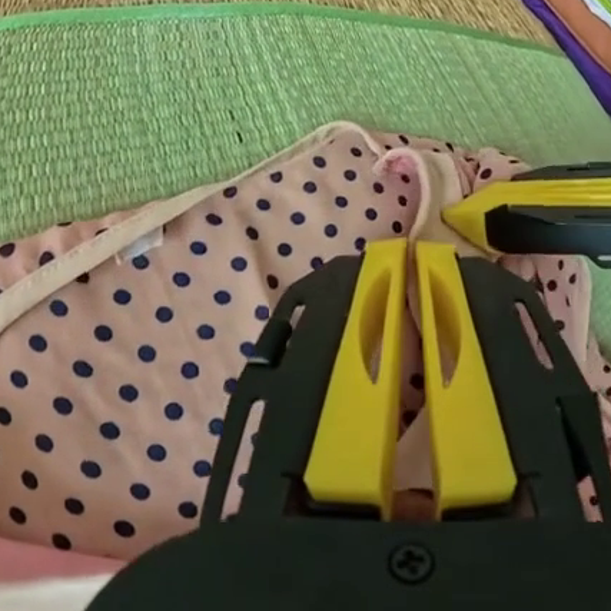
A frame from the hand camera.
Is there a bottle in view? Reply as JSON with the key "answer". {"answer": "no"}
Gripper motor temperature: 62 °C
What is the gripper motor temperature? 62 °C
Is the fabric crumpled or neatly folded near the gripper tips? Crumpled
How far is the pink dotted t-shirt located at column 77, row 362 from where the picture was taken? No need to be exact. 16 centimetres.
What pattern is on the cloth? Dark polka dots
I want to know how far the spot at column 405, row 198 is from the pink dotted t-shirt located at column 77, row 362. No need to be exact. approx 20 centimetres
